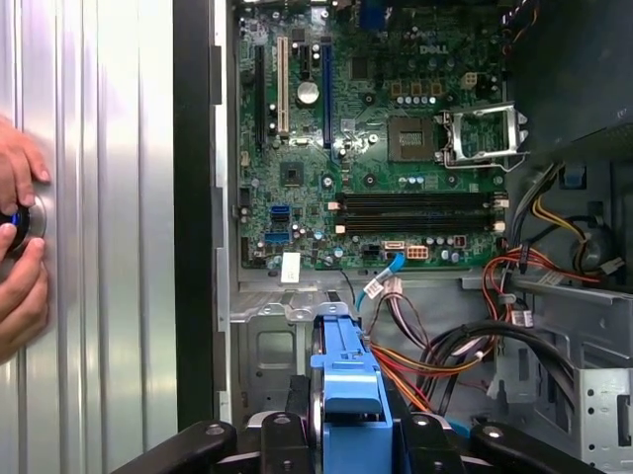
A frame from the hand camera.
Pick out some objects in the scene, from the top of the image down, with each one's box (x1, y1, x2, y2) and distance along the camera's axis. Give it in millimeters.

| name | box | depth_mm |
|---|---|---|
| green motherboard | [237, 1, 504, 270] | 357 |
| black cable bundle | [416, 321, 575, 416] | 259 |

